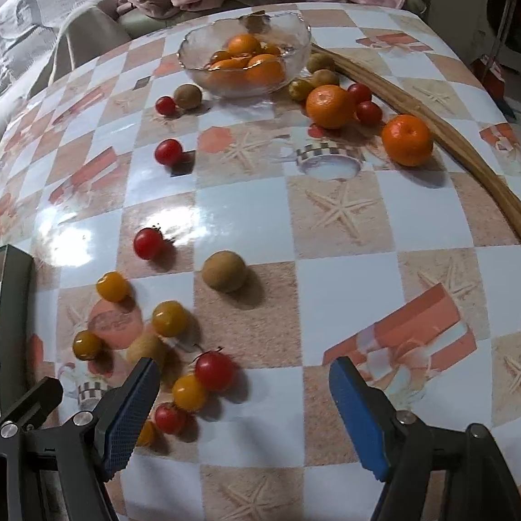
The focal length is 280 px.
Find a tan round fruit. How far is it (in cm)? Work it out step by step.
Location: (223, 271)
Opposite edges: (205, 261), (244, 281)
Apparent size = √((244 − 205)² + (281 − 261)²) = 44 px
True size ≈ 2.5 cm
Depth = focal length × true size ÷ apparent size = 280 × 2.5 ÷ 44 = 15.9 cm
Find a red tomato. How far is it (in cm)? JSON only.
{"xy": [171, 419], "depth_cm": 14.9}
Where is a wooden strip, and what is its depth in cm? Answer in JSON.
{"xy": [395, 98], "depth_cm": 17.1}
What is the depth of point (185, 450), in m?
0.16
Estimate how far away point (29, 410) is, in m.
0.11
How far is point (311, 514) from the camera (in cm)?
13.1
